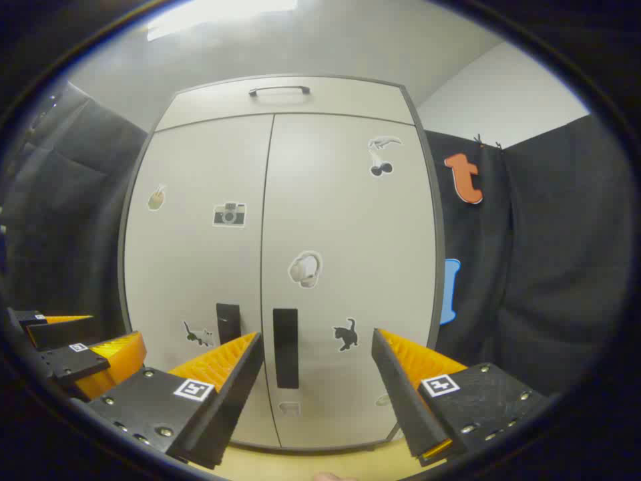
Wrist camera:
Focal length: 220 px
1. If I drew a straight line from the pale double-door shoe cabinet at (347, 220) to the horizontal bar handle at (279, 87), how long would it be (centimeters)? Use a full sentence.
The horizontal bar handle at (279, 87) lies at a distance from the pale double-door shoe cabinet at (347, 220) of about 32.9 centimeters.
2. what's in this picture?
a pale two-door cabinet with stickers on it, seen through a wide round lens with black and orange gripper fingers in front.
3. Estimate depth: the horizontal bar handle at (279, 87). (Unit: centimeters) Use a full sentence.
The picture puts the horizontal bar handle at (279, 87) at a depth of 30.8 centimeters.
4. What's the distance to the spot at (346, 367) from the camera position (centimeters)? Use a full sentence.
The depth at the spot at (346, 367) is 24.5 centimeters.
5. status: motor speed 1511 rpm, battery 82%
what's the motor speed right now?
the motor speed is 1511 rpm.
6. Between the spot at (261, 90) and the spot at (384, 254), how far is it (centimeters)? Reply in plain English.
Straight-line distance, the spot at (384, 254) to the spot at (261, 90): 40.9 centimeters.
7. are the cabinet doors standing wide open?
no, both doors look shut.
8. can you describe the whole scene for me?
a pale cabinet with two doors and a drawer on top fills the middle of the view, with stickers like a camera and a black cat on the doors. dark curtains hang on both sides, with an orange letter t and a blue shape on the right. black and orange gripper parts reach in from the bottom.
